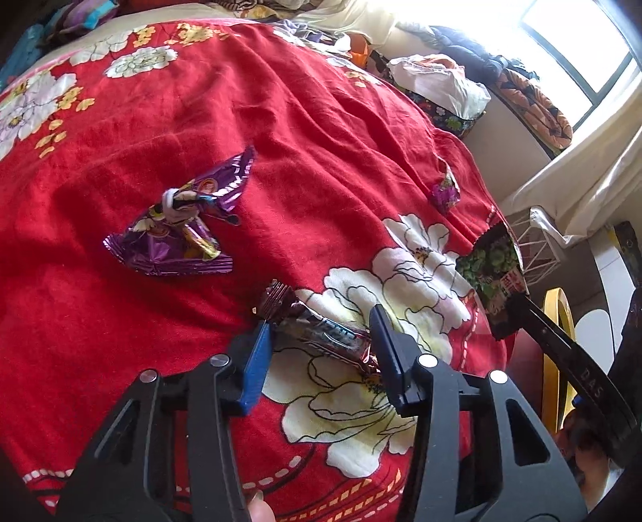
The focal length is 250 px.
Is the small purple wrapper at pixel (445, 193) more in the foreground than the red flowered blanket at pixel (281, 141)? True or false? false
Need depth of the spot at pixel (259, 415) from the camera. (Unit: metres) 0.09 meters
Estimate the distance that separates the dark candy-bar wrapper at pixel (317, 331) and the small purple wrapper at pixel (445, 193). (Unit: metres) 0.18 meters
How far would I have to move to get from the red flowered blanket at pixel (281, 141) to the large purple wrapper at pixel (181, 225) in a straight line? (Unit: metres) 0.10 meters
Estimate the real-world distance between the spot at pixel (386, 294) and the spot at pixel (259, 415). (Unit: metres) 0.10 meters
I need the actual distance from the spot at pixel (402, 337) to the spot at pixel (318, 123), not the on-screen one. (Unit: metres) 0.19 meters
